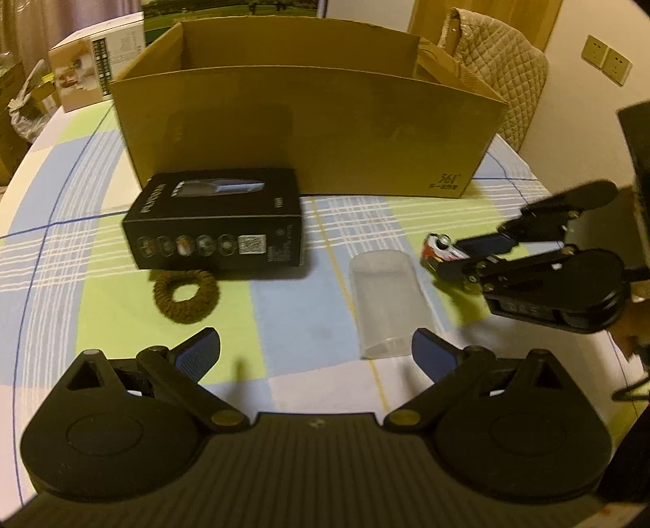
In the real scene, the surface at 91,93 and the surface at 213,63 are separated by 0.246 m, point to point.
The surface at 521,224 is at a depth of 0.202 m.
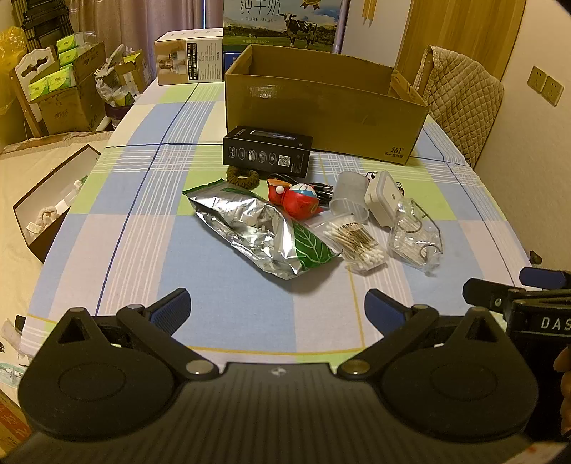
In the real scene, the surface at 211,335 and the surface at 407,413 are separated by 0.236 m, point to point.
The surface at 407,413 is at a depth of 0.041 m.
